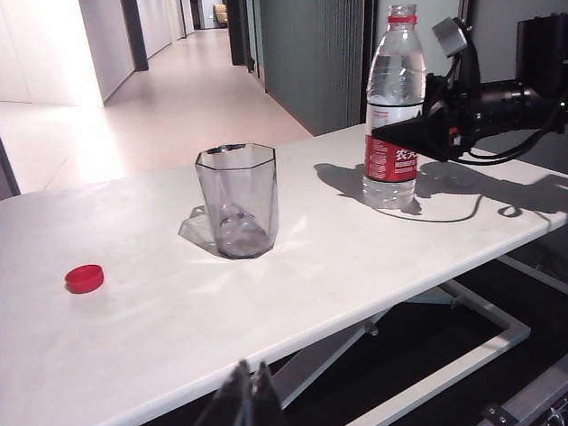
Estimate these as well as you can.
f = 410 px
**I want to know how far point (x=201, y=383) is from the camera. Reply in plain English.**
The depth is 29.3 centimetres.

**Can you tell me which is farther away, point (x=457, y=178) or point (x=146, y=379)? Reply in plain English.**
Point (x=457, y=178) lies farther out.

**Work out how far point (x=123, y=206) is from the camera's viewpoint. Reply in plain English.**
56.7 centimetres from the camera.

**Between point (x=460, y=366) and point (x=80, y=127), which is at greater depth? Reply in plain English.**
I think point (x=80, y=127).

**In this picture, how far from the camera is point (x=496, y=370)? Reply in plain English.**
I'd estimate 56.9 centimetres.

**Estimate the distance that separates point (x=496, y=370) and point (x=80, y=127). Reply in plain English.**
Close to 368.0 centimetres.

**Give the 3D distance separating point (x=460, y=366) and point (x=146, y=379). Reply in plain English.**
It's about 42.6 centimetres.

